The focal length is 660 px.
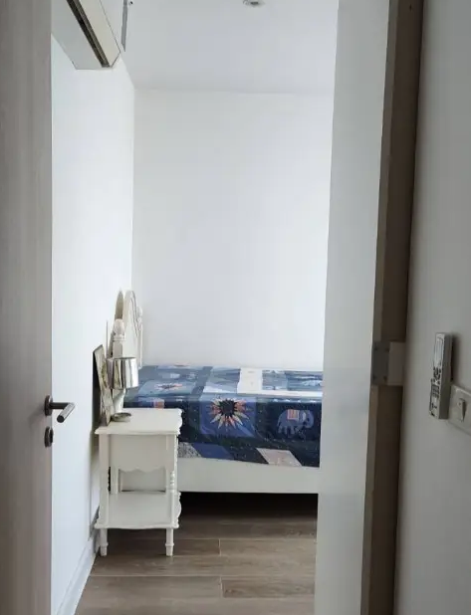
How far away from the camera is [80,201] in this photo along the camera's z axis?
268 centimetres

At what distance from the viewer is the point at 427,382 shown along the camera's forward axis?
1.29 m

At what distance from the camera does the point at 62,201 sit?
7.64ft

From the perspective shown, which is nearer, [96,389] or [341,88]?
[341,88]

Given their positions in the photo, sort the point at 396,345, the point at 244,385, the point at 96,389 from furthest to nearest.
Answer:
the point at 244,385, the point at 96,389, the point at 396,345

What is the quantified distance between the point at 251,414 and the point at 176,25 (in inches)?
77.8

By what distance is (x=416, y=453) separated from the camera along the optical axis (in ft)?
4.40

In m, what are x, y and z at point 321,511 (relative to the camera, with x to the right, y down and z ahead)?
(0.27, 0.64, 2.06)

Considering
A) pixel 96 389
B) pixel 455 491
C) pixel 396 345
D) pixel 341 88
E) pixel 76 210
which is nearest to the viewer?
pixel 455 491

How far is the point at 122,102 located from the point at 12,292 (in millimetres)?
2946

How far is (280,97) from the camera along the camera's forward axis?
4.71 meters

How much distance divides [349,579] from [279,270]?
10.7 feet

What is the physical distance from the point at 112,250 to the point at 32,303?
7.45 ft

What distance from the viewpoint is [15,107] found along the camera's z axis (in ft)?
4.35

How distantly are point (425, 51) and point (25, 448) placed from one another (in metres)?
1.17

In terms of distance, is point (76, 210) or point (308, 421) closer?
point (76, 210)

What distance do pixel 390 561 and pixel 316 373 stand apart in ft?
9.80

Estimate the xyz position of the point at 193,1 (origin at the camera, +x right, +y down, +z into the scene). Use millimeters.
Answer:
(-185, -1346, 2956)

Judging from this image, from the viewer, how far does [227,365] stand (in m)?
4.70

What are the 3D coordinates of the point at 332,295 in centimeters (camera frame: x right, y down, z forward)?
(28, -4, 194)

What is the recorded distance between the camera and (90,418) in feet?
9.79

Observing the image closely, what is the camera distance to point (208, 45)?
142 inches

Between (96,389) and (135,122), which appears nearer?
(96,389)
